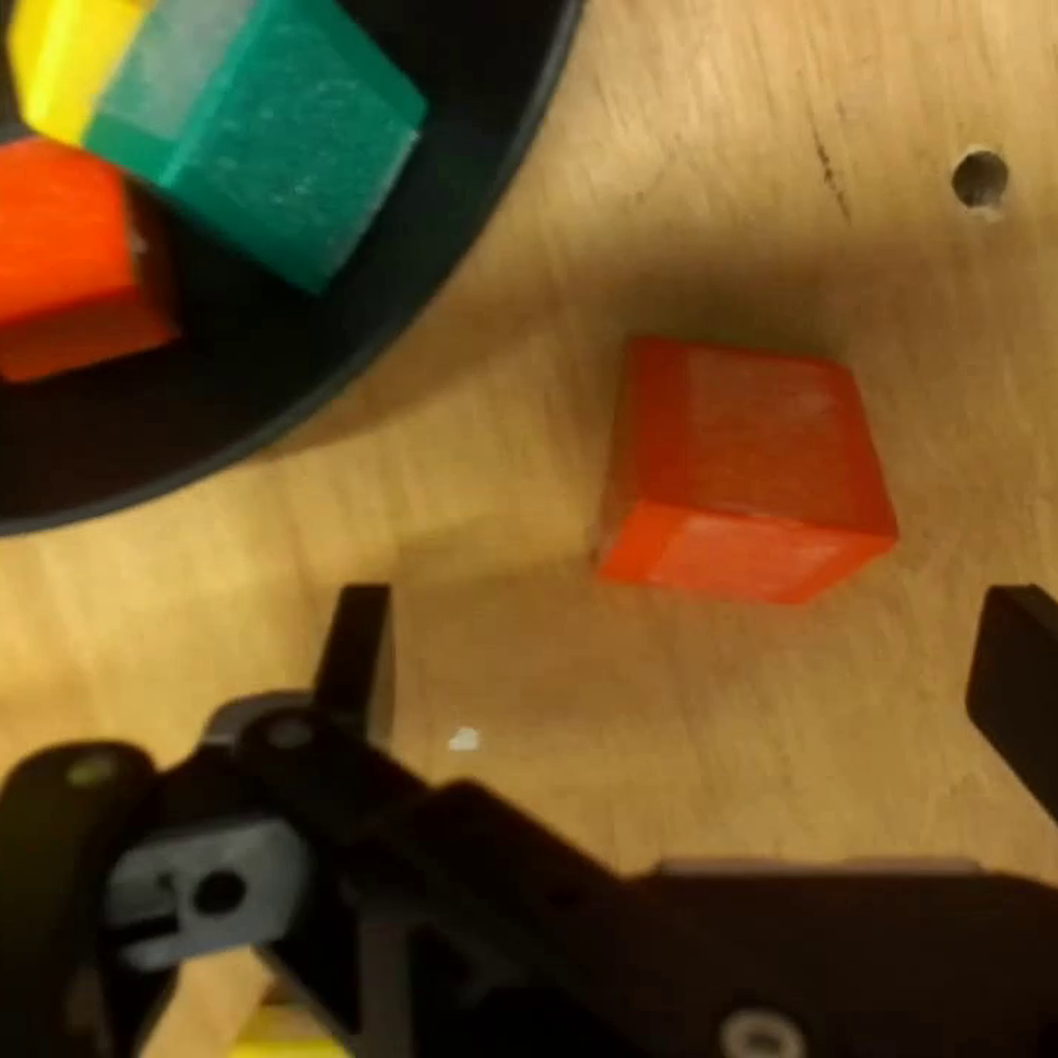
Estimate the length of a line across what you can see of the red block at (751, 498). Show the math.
Real span ~ 4.3 cm
Edges: (738, 598), (772, 353)
Apparent span = sqrt((772 - 738)**2 + (598 - 353)**2) = 247 px
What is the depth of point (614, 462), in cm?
19.0
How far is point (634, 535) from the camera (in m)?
0.175
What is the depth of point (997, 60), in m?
0.183
